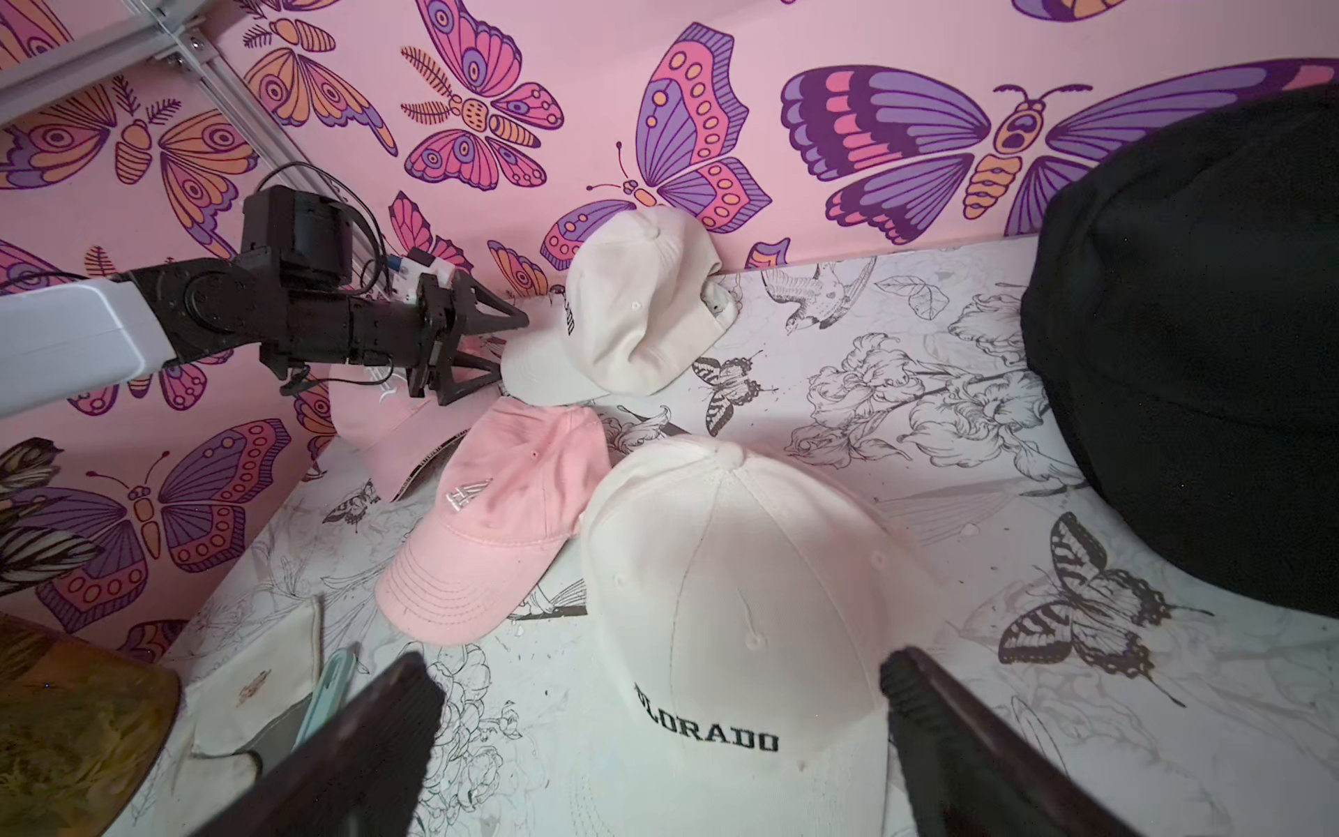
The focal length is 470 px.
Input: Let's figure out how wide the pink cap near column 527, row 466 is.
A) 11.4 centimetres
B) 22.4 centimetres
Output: A
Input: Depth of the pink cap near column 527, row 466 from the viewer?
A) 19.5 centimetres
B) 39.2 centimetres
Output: B
